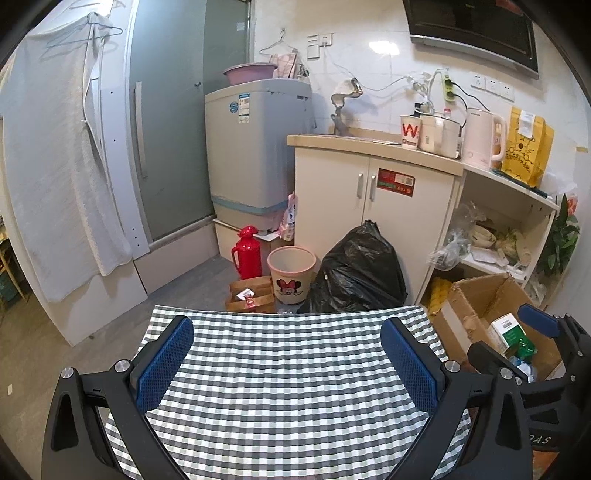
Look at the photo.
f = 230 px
> Which one is closer up, the pink-rimmed cartoon mouse bin near column 291, row 273 or the checked tablecloth near column 288, row 369?
the checked tablecloth
> Which is at less depth: the grey washing machine near column 254, row 148 or point column 229, row 216?
the grey washing machine near column 254, row 148
> Is the cream cabinet near column 373, row 192 out past 100cm from the camera?
no
> Tell me the distance between the camera and the red thermos flask near column 245, row 253. (Unit: cm)
109.4cm
> Give the depth of the black rubbish bag near column 358, row 269 relative to the camera. (Unit: cm)
85.8cm
> Please report the distance between the lens and point column 383, row 152. (Unit: cm)
71.7cm
> Give the depth of point column 243, row 256 relative to the camera. (Unit: cm)
110.6cm
